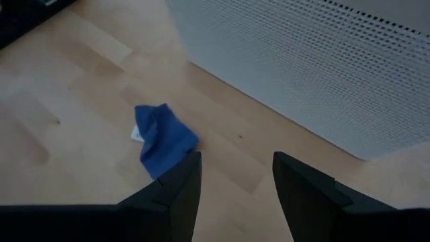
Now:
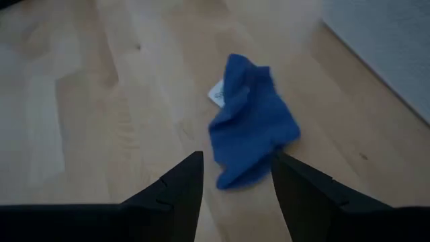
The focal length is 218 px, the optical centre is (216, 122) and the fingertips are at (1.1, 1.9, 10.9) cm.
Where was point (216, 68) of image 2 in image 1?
[129, 116]
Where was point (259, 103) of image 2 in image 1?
[166, 128]
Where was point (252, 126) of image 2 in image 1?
[168, 146]
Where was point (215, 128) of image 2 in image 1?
[145, 157]
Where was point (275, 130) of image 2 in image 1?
[183, 142]
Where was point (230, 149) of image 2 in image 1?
[159, 167]
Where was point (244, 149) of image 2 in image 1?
[169, 162]
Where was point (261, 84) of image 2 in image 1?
[164, 116]
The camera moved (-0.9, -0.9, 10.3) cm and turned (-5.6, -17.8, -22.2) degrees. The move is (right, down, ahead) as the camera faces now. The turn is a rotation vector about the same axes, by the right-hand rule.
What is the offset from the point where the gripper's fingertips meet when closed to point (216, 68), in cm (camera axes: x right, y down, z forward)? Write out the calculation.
In image 1: (129, 116)
Lens distortion: small
Without the rotation = (129, 116) rotated by (5.6, 17.8, 22.2) degrees = (211, 78)
Parallax in y = 78 - 68 = 10 px
Pixels from centre = 78 - 122 = -44 px
Depth = (focal length · move down - pixels from centre · move ahead) / parallax = (218 · (-0.9) - (-44) · 10.3) / 10 = (-196.2 - (-453.2)) / 10 = 257 / 10 = 25.7 cm
Right of the camera = (x - centre x) · depth / focal length = (216 - 216) · 25.7 / 218 = 0.0 cm
Down from the camera = (y - centre y) · depth / focal length = (68 - 122) · 25.7 / 218 = -6.4 cm
Offset = (right, down, depth) - fingertips = (0.0, -6.4, 25.7) - (1.1, 1.9, 10.9) = (-1.1, -8.3, 14.8) cm
Between the fingers? no
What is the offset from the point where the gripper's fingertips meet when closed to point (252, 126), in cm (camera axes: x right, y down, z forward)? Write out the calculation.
In image 1: (168, 146)
Lens distortion: small
Without the rotation = (168, 146) rotated by (5.6, 17.8, 22.2) degrees = (234, 118)
Parallax in x = 234 - 252 = -18 px
Pixels from centre = 234 - 216 = 18 px
Depth = (focal length · move right - pixels from centre · move ahead) / parallax = (218 · (-0.9) - 18 · 10.3) / (-18) = (-196.2 - 185.4) / (-18) = -381.6 / (-18) = 21.2 cm
Right of the camera = (x - centre x) · depth / focal length = (252 - 216) · 21.2 / 218 = 3.5 cm
Down from the camera = (y - centre y) · depth / focal length = (126 - 122) · 21.2 / 218 = 0.4 cm
Offset = (right, down, depth) - fingertips = (3.5, 0.4, 21.2) - (1.1, 1.9, 10.9) = (2.4, -1.5, 10.3) cm
Between the fingers? no
